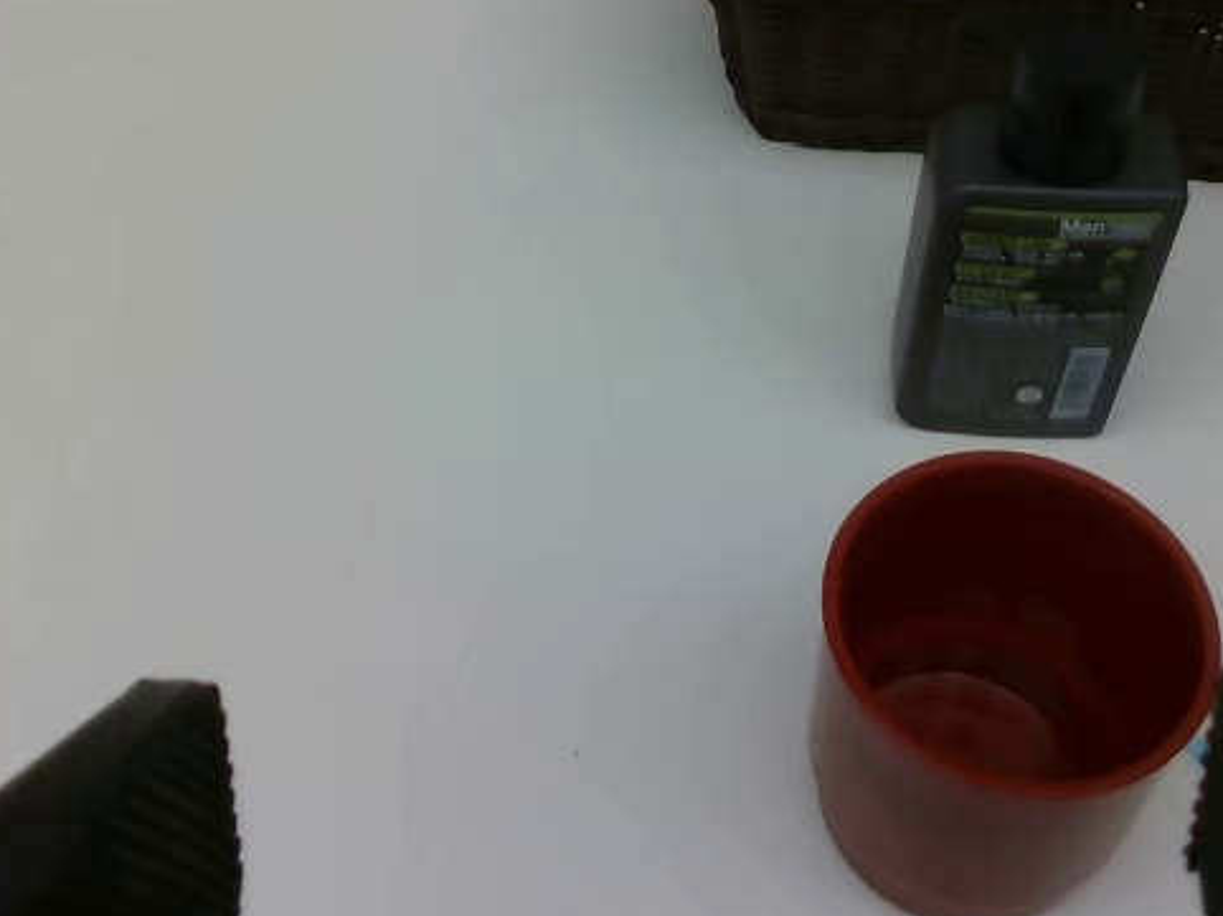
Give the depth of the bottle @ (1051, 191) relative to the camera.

Roughly 39.8 cm.

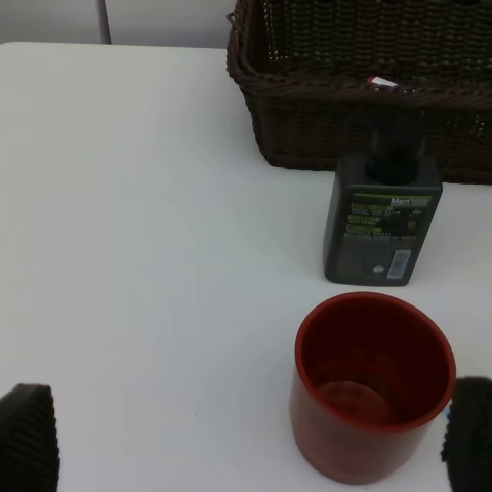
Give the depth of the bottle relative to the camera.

Roughly 39.7 cm.

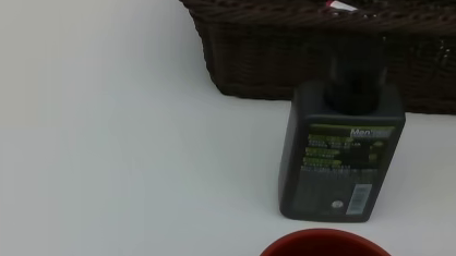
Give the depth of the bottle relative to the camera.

Roughly 39.8 cm.

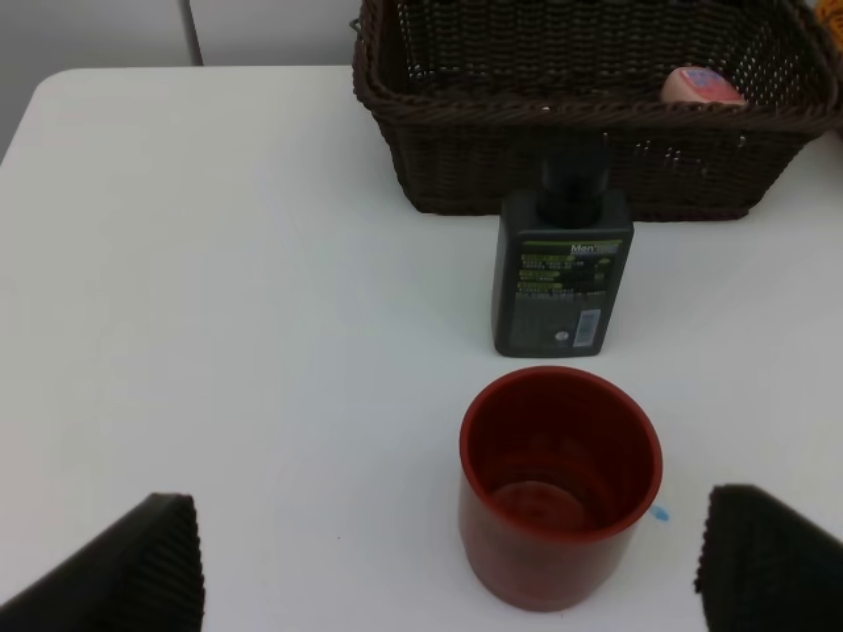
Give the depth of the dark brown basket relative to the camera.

Roughly 64.0 cm.

